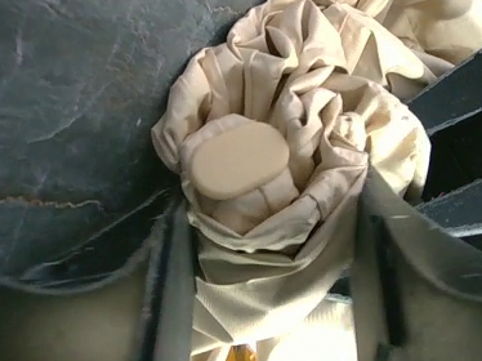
**To land on the pale round knob, should the fabric at (324, 61) move up or down on screen?**
down

**The fabric at (324, 61) right or left of gripper?**
right

**which direction does the fabric at (324, 61) need to be dragged to reach the pale round knob, right or left?**
left

